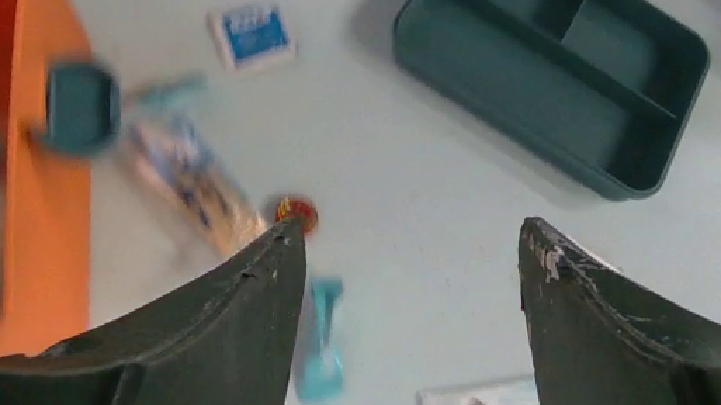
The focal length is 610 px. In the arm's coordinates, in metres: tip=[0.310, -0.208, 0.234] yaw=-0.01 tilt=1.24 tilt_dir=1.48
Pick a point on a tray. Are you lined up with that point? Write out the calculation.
Tray: pixel (529, 38)
Going straight down, the gripper lands at: (333, 319)
Gap right in the picture ≈ 0.135 m
Gap up in the picture ≈ 0.204 m
Picture right, in the arm's axes = (cos(yaw), sin(yaw)) = (cos(-0.01), sin(-0.01)) = (1.000, -0.010)
Picture up, in the arm's axes = (-sin(yaw), cos(yaw)) = (0.010, 1.000)
Move = gap right × picture right + gap up × picture up = 0.135 × (1.000, -0.010) + 0.204 × (0.010, 1.000) = (0.137, 0.203) m
Goal = tip + move = (0.310, -0.208) + (0.137, 0.203) = (0.447, -0.005) m
Distance to move = √(0.137² + 0.203²) = 0.245 m
Lined up (within 0.02 m)? 0.245 ≥ 0.02, so no
